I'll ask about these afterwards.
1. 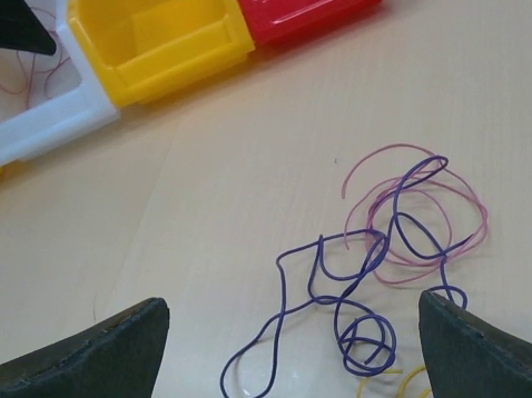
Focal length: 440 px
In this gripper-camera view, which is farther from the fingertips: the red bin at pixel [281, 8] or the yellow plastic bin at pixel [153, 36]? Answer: the yellow plastic bin
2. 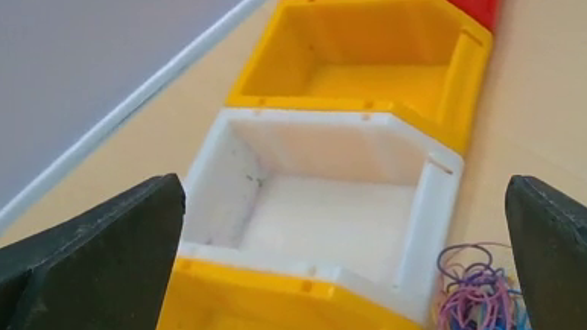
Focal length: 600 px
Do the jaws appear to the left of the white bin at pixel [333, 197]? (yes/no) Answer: no
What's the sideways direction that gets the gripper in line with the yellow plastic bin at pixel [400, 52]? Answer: right
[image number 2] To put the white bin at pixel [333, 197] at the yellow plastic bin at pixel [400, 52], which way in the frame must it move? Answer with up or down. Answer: up
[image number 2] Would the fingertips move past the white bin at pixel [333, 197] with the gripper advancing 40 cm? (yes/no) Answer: yes
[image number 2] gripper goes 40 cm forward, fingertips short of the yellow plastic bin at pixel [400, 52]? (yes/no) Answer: no
